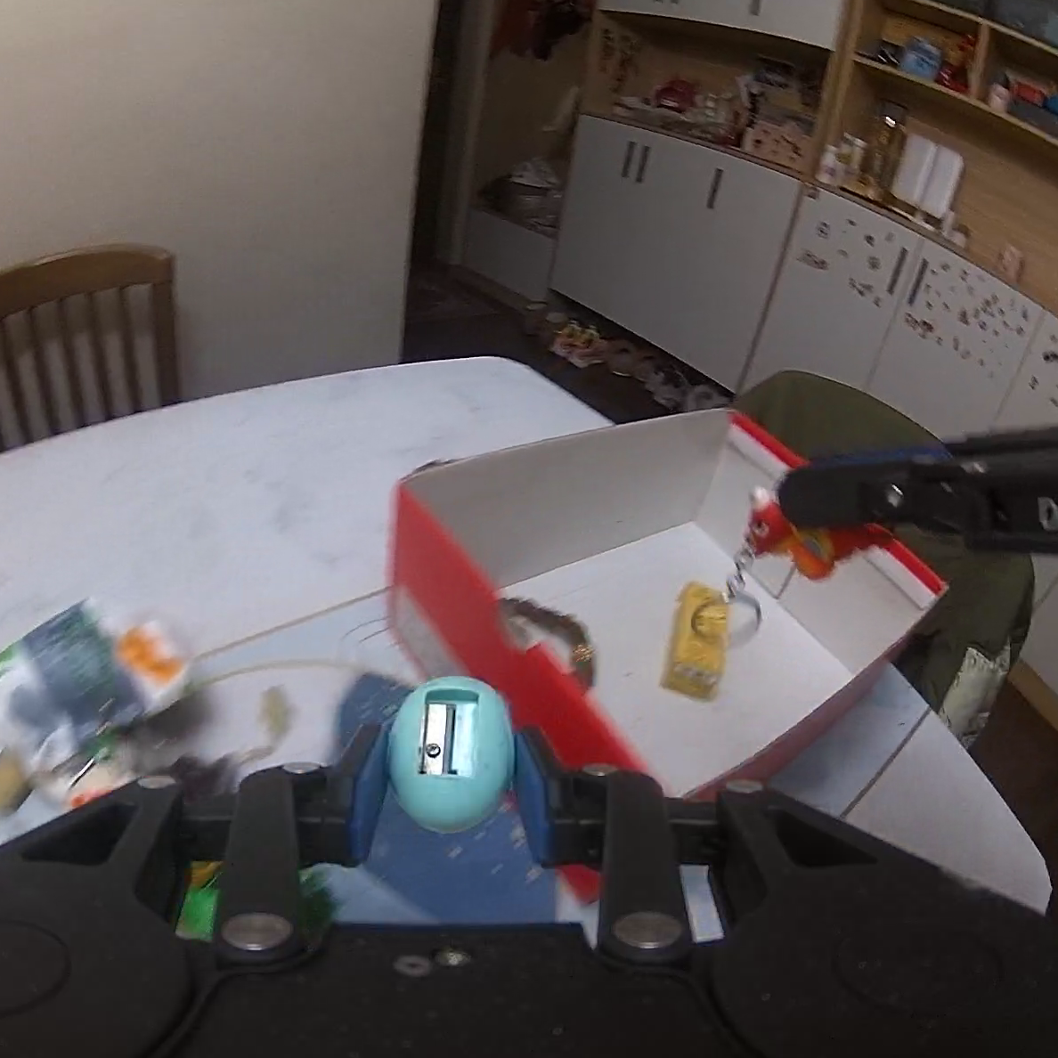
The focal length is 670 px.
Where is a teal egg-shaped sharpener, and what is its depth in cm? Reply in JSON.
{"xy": [451, 735], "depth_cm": 15.4}
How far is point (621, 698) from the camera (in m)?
0.38
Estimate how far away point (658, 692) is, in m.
0.39
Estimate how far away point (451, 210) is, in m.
2.83
